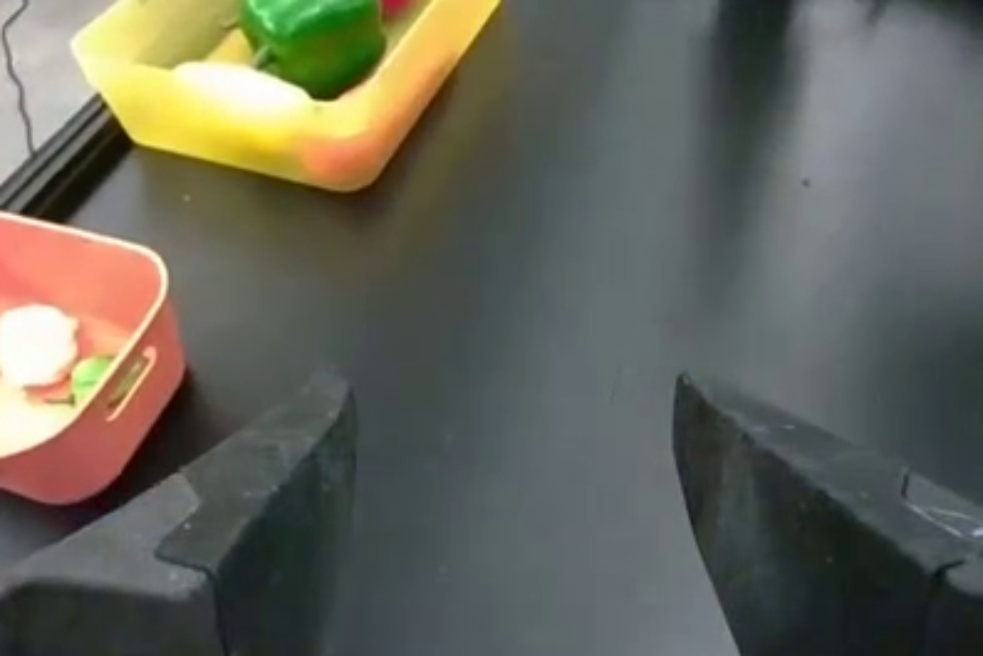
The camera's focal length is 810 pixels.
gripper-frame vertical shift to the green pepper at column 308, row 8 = 3.7 cm up.
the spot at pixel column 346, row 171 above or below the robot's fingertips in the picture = Above.
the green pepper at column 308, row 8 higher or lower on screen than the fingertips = Higher.
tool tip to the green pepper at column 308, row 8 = 39.0 cm.
